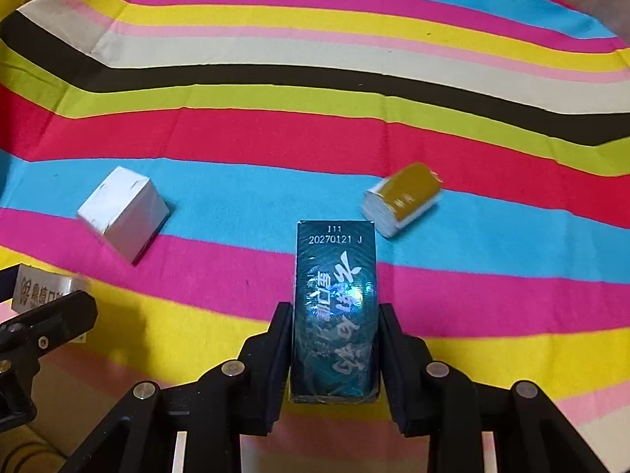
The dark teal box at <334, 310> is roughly three centimetres across.
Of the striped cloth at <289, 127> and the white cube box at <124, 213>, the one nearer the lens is the white cube box.
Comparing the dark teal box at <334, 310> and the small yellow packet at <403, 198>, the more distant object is the small yellow packet.
